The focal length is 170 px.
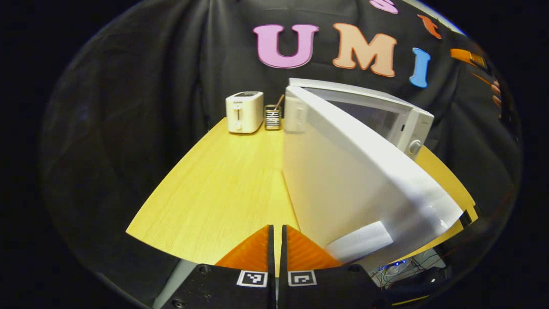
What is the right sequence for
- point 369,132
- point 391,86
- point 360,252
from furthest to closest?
point 391,86 > point 369,132 > point 360,252

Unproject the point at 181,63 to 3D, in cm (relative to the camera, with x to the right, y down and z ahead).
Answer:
(-42.9, -47.7, 54.3)

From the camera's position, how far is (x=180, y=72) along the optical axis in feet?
1.833

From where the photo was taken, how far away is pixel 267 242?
0.103 metres

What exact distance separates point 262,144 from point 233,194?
253 mm

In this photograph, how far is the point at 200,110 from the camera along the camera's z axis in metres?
0.772

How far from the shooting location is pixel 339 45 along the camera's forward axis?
54.6 cm

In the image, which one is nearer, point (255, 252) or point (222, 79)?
point (255, 252)

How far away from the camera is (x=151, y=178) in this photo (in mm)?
511

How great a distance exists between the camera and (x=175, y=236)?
0.747ft

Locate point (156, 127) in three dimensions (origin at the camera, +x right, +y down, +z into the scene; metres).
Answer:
(-0.470, -0.127, 0.512)

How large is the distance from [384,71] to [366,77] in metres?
0.116

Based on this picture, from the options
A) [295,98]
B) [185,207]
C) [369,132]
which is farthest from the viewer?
[185,207]

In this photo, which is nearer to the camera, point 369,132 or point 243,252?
point 243,252

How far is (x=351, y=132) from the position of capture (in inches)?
4.59

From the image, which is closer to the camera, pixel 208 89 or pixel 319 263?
pixel 319 263

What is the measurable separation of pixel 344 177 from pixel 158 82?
0.709 m

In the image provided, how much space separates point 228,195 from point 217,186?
0.044m

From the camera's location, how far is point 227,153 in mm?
491

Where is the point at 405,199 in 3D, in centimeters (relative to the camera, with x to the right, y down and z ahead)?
(6.8, 2.6, 6.0)

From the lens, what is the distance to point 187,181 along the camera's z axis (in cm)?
36.7

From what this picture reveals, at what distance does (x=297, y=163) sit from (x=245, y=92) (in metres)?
0.564

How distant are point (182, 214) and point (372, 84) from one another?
36.78 inches
